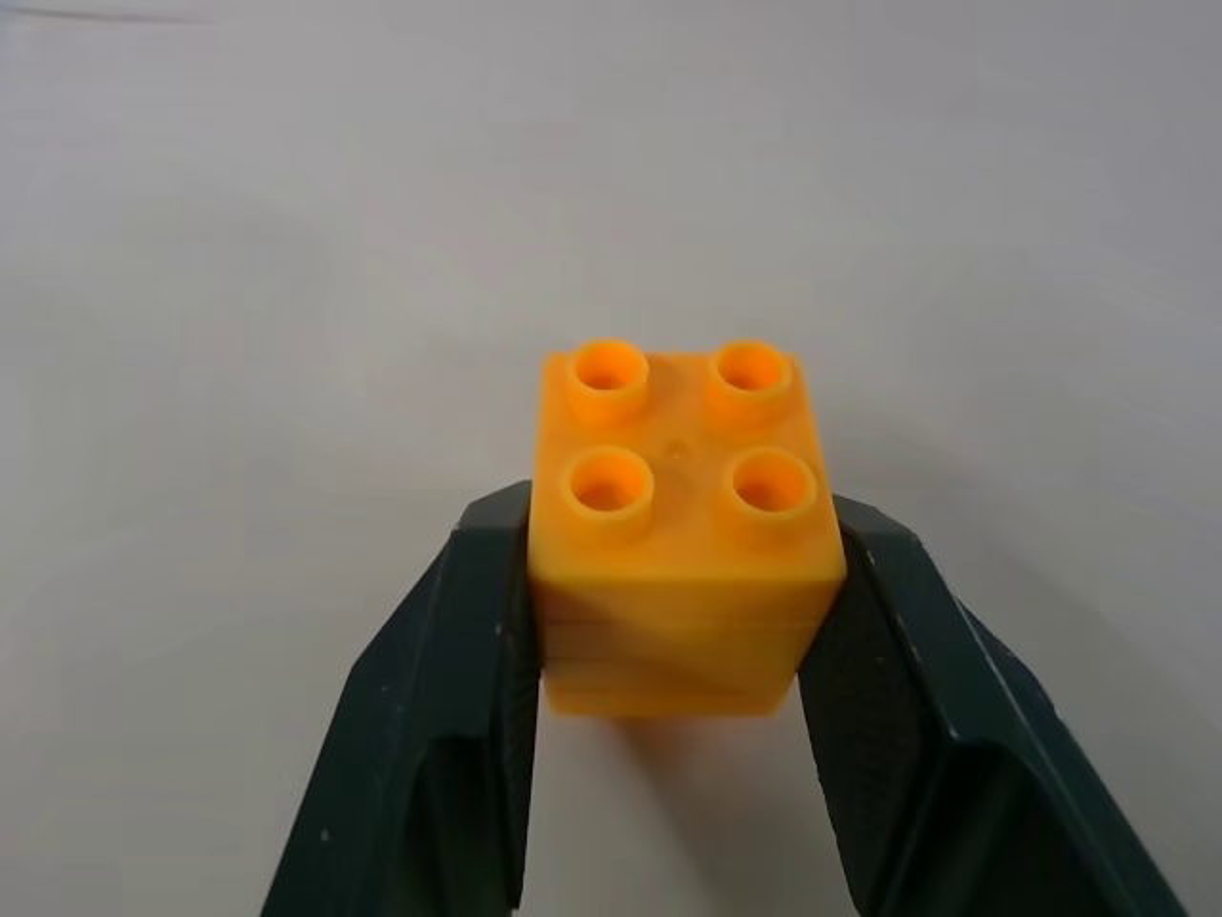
What's the span of the orange block along its longest direction? In m, please. 0.04
Would the orange block go between two walls 0.013 meters apart? Yes or no? No.
